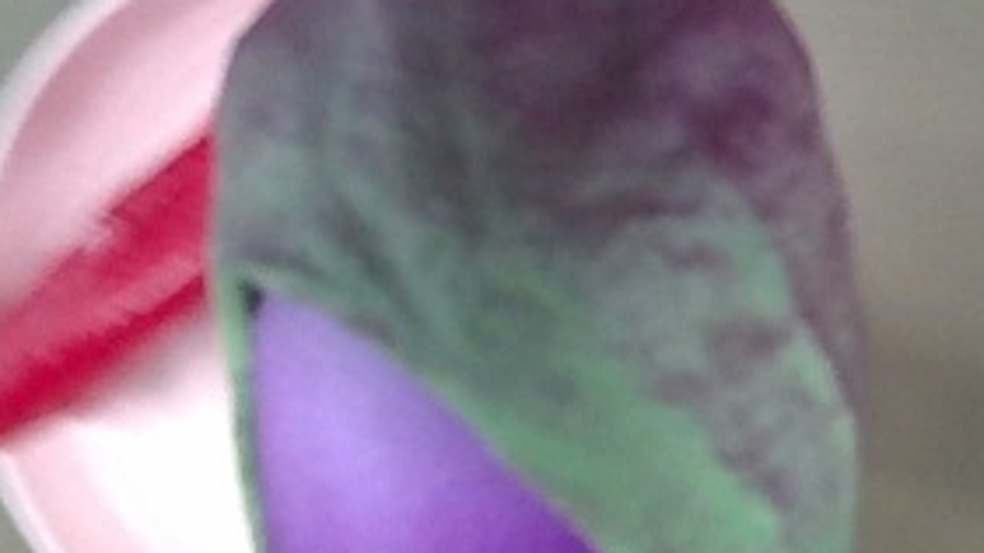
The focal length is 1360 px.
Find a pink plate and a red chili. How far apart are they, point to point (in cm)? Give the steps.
Pink plate: pixel (120, 488), depth ≈ 33.4 cm
Red chili: pixel (131, 278), depth ≈ 29.9 cm
Difference in the image plane ≈ 5.9 cm
Depth difference = 33.4 − 29.9 = 3.5 cm
Straight-line distance = √(difference in the image plane² + depth difference²) = √(5.9² + 3.5²) = 6.9 cm
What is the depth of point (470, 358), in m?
0.08
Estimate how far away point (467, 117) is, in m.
0.08
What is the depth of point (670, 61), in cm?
8.7
